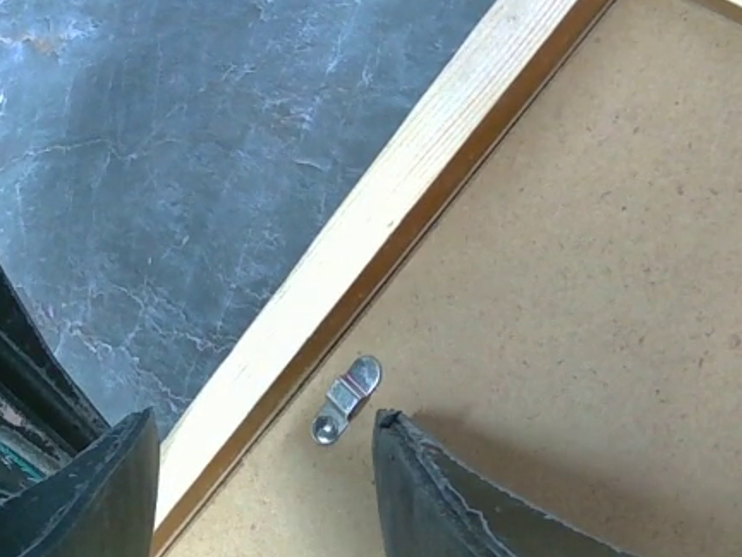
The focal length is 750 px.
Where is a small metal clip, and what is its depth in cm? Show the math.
Pixel: (354, 384)
Opposite edges: (315, 438), (375, 358)
Size in the image = √((375 - 315)² + (438 - 358)²) = 100 px
Actual size ≈ 2.2 cm
Distance from the camera = focal length · actual size / size in the image = 750 · 2.2 / 100 = 16.5 cm
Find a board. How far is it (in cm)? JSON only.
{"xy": [684, 322], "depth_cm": 12.2}
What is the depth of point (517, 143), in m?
0.143
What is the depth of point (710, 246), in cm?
12.1
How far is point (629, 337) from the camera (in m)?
0.127
